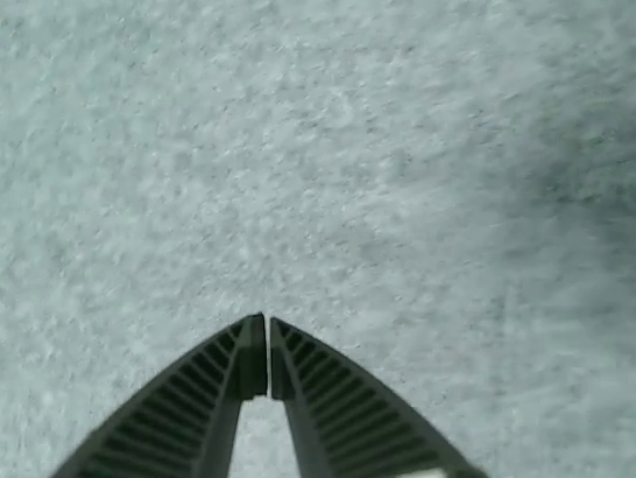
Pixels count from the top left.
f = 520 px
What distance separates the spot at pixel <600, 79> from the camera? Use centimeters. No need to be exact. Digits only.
25
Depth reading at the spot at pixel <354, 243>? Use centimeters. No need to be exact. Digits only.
28
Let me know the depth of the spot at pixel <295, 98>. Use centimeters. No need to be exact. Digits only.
30
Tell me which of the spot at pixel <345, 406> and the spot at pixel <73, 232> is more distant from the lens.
spot at pixel <73, 232>
